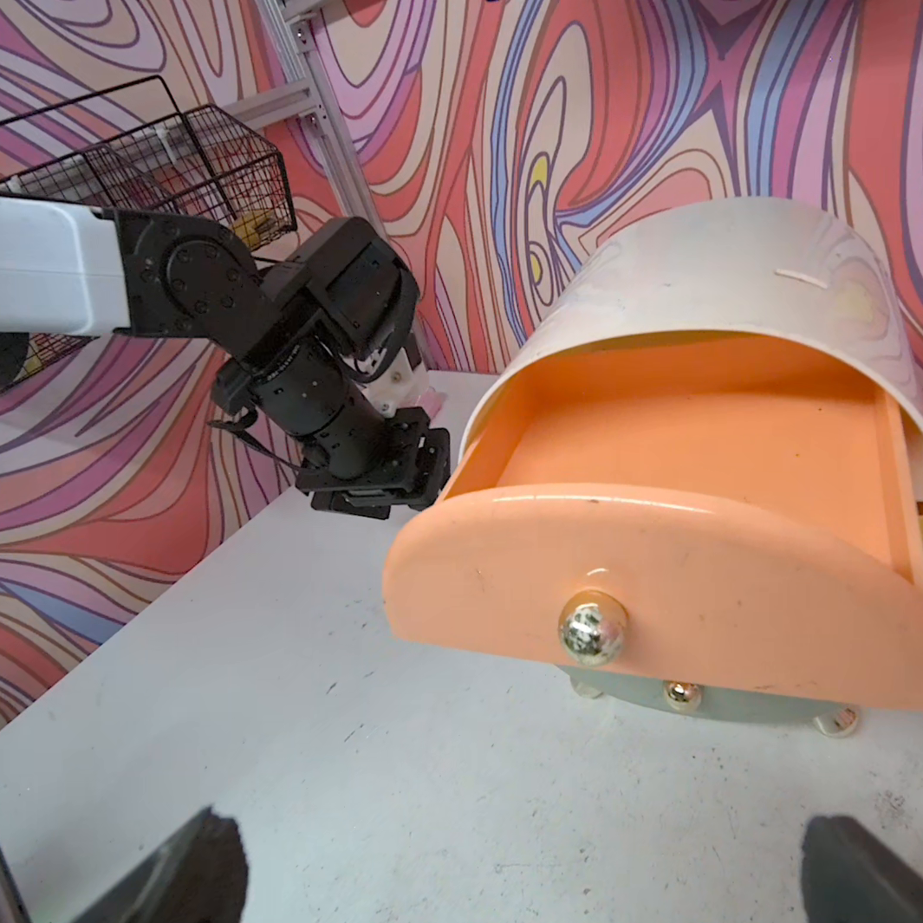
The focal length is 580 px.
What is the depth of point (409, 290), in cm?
40.2
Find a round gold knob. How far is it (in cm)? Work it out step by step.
Pixel: (592, 615)
Endpoints: (580, 663), (604, 594)
Span in the image = sqrt((604 - 580)^2 + (663 - 594)^2) = 73 px
True span: about 2.3 cm
Depth = focal length * true span / span in the image = 580 * 2.3 / 73 = 18.3 cm
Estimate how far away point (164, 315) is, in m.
0.312
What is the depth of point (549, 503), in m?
0.181
